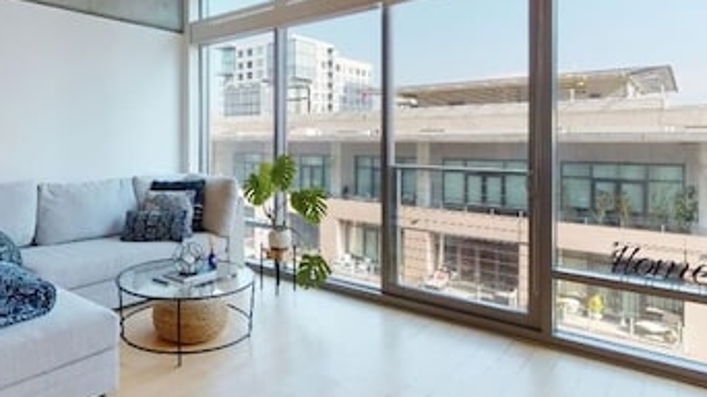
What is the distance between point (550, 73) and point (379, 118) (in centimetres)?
119

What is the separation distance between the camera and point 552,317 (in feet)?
11.3

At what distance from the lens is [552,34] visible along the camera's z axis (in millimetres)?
3359

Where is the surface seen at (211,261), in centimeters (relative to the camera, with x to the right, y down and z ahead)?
(-93, 41, 318)

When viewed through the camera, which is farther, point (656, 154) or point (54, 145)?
point (54, 145)

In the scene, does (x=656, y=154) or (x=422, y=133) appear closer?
(x=656, y=154)

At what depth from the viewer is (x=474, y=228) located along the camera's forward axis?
3777mm

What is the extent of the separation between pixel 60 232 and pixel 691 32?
13.4ft

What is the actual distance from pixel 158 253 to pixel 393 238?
1777 millimetres

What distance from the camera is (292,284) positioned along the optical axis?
4412 mm

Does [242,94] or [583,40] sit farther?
[242,94]

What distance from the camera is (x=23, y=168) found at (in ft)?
12.0

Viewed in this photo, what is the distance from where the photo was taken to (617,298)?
332cm

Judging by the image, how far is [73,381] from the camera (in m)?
2.08

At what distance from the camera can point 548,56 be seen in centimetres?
336

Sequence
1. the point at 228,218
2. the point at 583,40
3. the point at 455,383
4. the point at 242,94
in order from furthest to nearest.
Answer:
the point at 242,94 > the point at 228,218 > the point at 583,40 > the point at 455,383

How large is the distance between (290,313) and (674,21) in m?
2.79

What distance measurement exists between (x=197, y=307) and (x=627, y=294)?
95.5 inches

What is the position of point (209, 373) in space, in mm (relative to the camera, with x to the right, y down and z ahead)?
(-781, 931, 2632)

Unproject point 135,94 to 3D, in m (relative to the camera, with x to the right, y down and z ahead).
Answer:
(-2.10, -1.00, 4.52)

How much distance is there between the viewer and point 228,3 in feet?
16.2

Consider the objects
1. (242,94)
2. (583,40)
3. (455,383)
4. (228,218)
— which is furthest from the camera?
(242,94)

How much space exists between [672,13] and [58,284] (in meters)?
3.85
